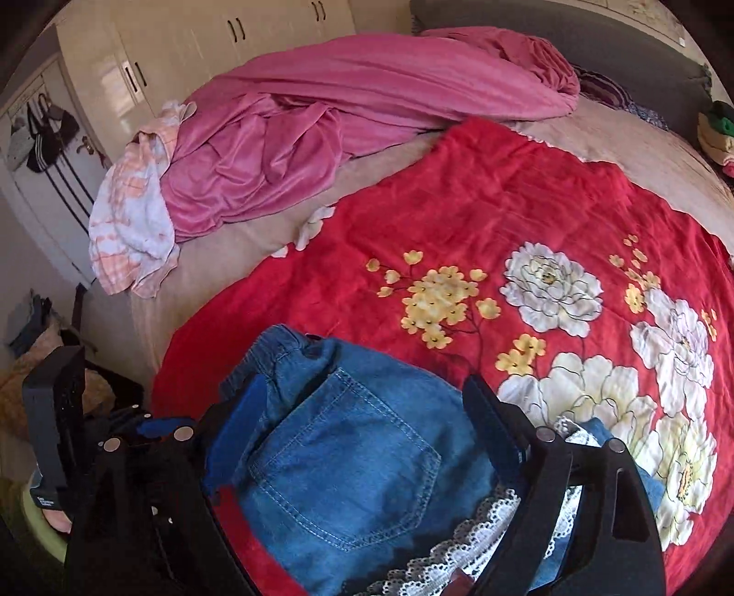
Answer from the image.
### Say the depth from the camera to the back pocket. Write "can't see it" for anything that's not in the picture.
0.161 metres

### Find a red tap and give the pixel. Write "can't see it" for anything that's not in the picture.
can't see it

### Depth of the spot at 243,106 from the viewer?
0.410 metres

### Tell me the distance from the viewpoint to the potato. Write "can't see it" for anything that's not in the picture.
can't see it

